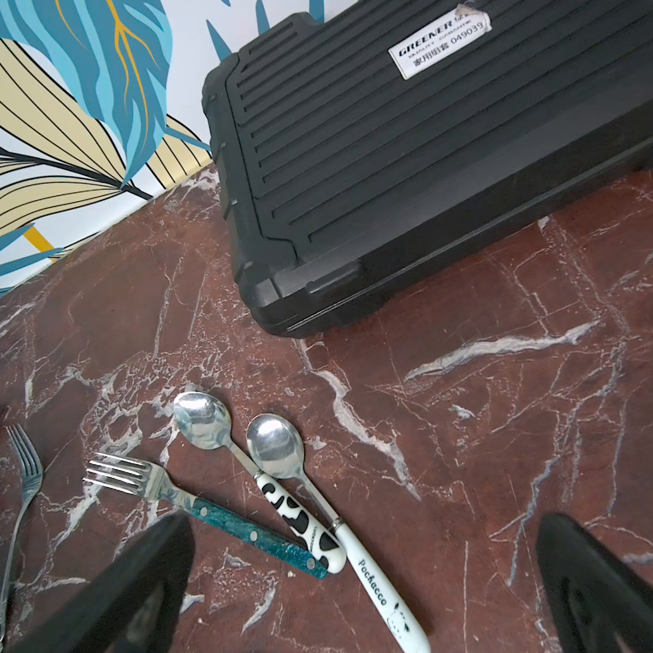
Input: Teleop check — nudging the hand 380 mm forward, would it still be short of the teal-handled fork at pixel [124, 474]? Write 1 for yes and 0 for no.
Output: 0
Input: The large spoon at pixel [201, 415] — how far ahead of the fingertips along the approach axis, in mm?
Output: roughly 163 mm
Input: Tell me the sideways offset of the large spoon at pixel [201, 415] relative to the end effector. I need it in mm.
Output: 128 mm to the left
Input: Looking at the gripper, is the teal-handled fork at pixel [124, 474] off to its left or its right?
Output: left
